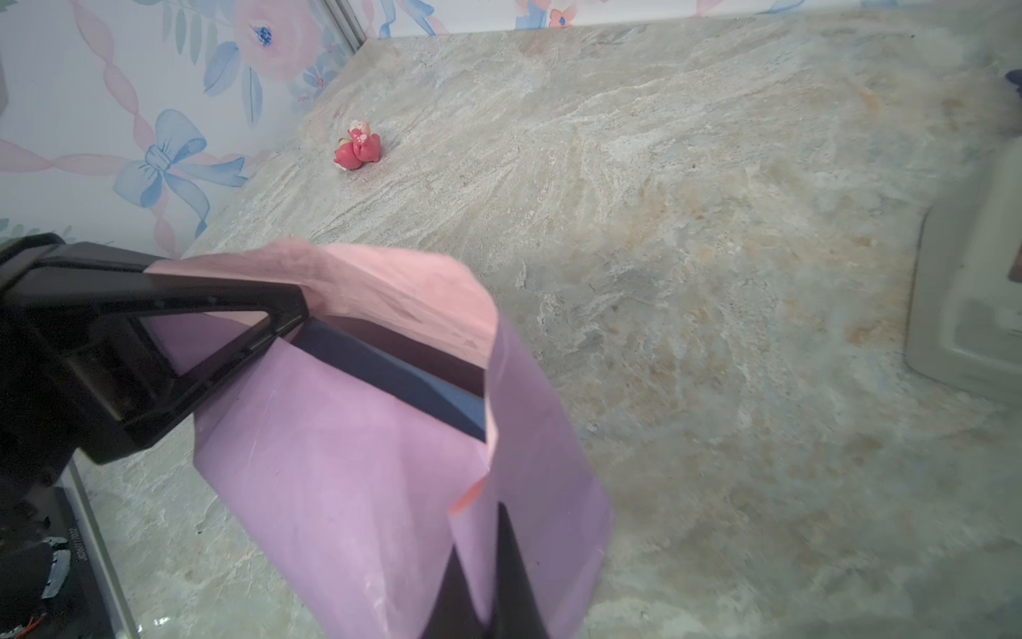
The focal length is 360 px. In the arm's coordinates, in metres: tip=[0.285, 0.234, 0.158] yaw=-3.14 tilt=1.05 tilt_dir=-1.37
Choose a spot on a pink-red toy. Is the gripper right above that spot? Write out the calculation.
Pink-red toy: at (356, 152)
Going straight down, the gripper lands at: (562, 538)
Offset right in the image ≈ -0.198 m
Offset up in the image ≈ 0.387 m
Image right, in the arm's axes = (cos(yaw), sin(yaw)) = (cos(-3.14), sin(-3.14)) = (-1.000, -0.002)
Image up, in the arm's axes = (-sin(yaw), cos(yaw)) = (0.002, -1.000)
Move = offset right × image right + offset up × image up = -0.198 × (-1.000, -0.002) + 0.387 × (0.002, -1.000) = (0.199, -0.387) m
New position = tip + move = (0.285, 0.234) + (0.199, -0.387) = (0.484, -0.153) m
Distance to move = √(0.199² + (-0.387)²) = 0.435 m
Lined up (within 0.02 m)? 0.435 ≥ 0.02, so no
